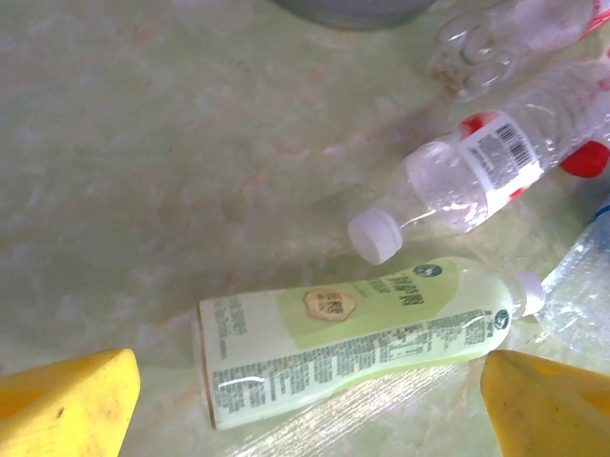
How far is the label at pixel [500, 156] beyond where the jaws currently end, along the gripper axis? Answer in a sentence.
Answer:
Moving straight along its axis, the tool tip reaches the level of the label at pixel [500, 156] after 15.2 cm.
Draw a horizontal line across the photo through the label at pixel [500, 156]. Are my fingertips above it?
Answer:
No.
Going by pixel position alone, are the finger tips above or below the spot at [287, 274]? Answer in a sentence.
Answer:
The finger tips appear below the spot at [287, 274] in the picture.
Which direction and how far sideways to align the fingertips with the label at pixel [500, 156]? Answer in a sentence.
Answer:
Laterally, the label at pixel [500, 156] lies away from the gripper tips by 11.5 cm right.
